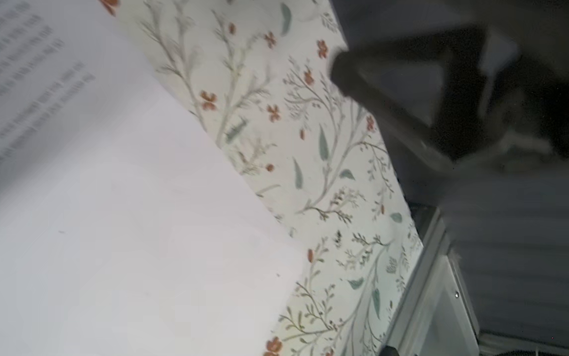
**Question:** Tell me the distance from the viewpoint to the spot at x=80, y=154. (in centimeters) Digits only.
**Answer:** 17.2

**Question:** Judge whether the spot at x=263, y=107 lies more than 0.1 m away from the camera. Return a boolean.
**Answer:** true

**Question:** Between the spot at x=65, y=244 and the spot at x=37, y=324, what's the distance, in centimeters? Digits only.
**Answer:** 3.9

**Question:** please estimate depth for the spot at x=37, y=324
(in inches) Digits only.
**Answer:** 5.8

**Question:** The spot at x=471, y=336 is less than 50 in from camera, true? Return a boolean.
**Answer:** true

